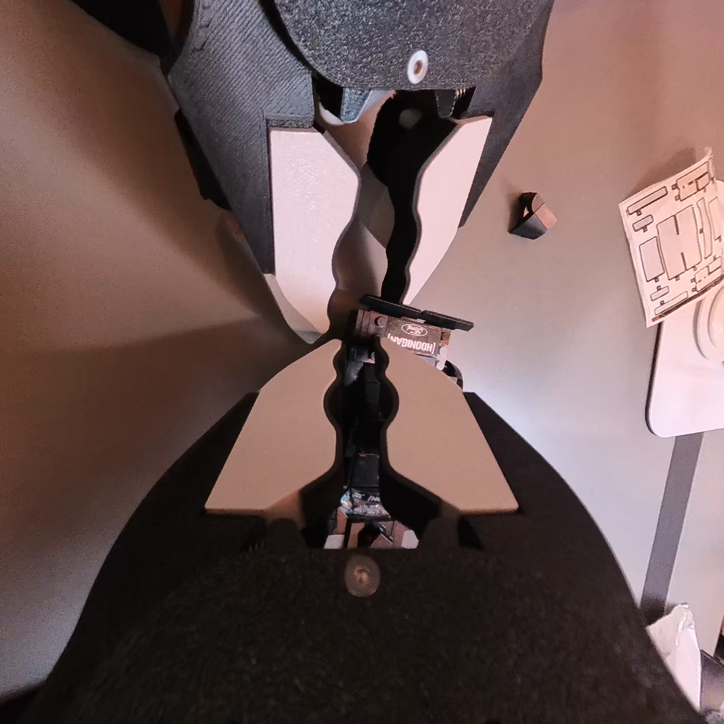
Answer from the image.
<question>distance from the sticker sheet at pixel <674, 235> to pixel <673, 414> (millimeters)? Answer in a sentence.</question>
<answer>I'd say 163 millimeters.</answer>
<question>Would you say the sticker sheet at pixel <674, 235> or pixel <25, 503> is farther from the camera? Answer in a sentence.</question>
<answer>The sticker sheet at pixel <674, 235> is the more distant one.</answer>
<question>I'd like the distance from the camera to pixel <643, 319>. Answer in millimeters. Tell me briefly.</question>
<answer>Roughly 257 millimeters.</answer>
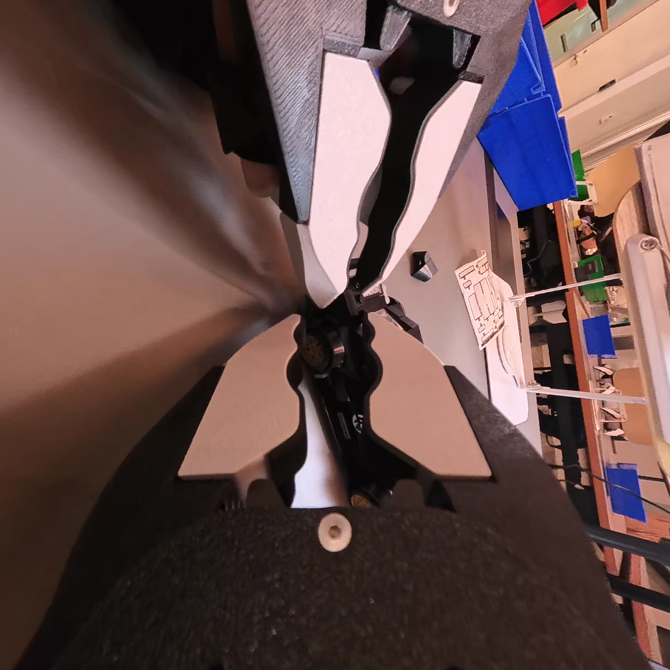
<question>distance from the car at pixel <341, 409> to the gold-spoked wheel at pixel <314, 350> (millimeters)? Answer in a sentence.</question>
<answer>I'd say 38 millimeters.</answer>
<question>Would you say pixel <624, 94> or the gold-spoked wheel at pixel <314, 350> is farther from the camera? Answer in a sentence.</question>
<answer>Pixel <624, 94> is the more distant one.</answer>
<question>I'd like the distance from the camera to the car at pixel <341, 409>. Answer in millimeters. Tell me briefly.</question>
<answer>Roughly 157 millimeters.</answer>
